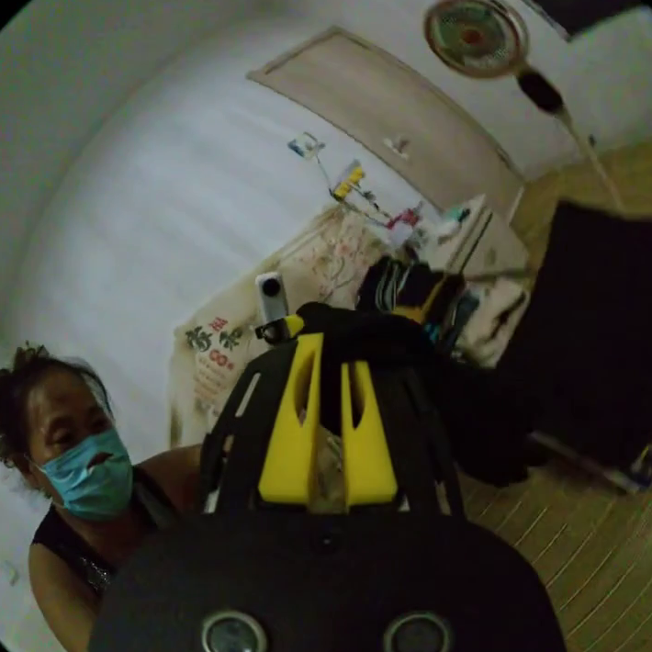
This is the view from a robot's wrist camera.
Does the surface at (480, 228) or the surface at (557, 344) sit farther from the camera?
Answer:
surface at (480, 228)
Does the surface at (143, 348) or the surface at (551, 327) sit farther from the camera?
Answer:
surface at (143, 348)
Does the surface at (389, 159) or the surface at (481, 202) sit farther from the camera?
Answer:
surface at (389, 159)
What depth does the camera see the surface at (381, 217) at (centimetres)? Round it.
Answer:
135
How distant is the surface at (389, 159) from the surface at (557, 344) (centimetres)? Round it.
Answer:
147
